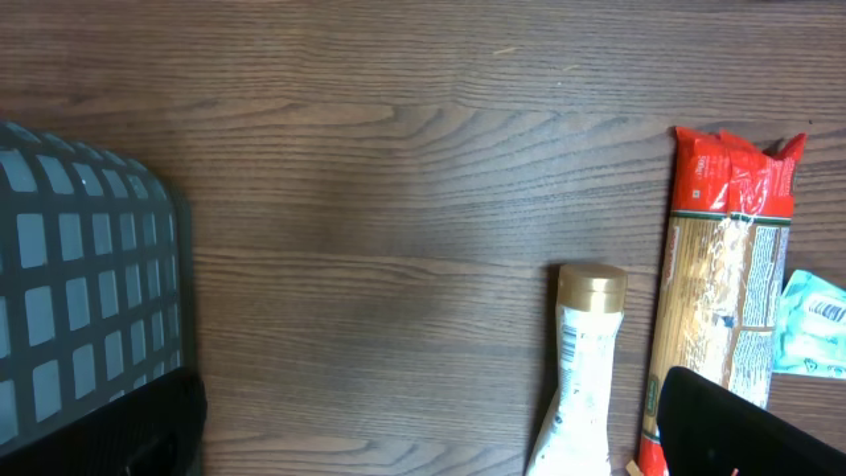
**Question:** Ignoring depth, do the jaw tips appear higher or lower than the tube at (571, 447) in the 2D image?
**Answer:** higher

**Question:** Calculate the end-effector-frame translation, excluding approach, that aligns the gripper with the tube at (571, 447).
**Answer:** 4.4 in right / 8.3 in down

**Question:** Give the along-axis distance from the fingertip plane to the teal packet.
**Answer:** 7.4 in

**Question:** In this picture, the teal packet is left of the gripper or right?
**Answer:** right

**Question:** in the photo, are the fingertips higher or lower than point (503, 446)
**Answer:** higher

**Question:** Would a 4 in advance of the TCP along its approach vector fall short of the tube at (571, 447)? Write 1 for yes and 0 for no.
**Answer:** 1

